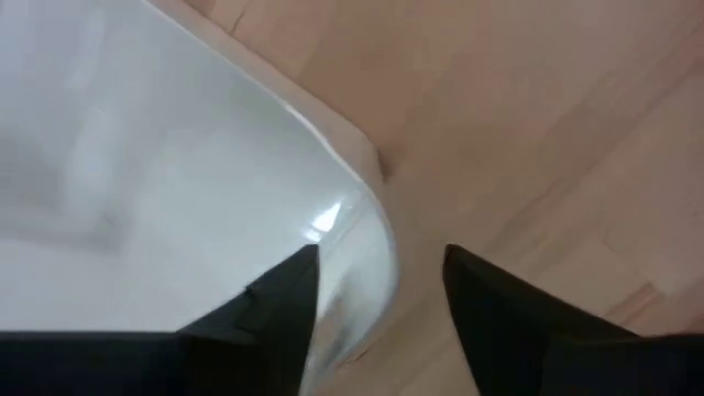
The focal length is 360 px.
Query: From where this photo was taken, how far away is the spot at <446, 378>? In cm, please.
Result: Roughly 17.4 cm.
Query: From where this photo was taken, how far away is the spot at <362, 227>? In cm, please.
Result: Roughly 15.6 cm.
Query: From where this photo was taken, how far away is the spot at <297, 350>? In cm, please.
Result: Roughly 7.8 cm.
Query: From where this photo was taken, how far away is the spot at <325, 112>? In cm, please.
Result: Roughly 14.5 cm.
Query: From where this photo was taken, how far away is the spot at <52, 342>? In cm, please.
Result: Roughly 3.4 cm.
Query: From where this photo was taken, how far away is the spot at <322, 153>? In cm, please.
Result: Roughly 15.1 cm.
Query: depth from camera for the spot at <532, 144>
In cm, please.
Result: It's roughly 13.9 cm from the lens.
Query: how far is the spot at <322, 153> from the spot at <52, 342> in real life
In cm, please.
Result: Best guess: 12.3 cm.
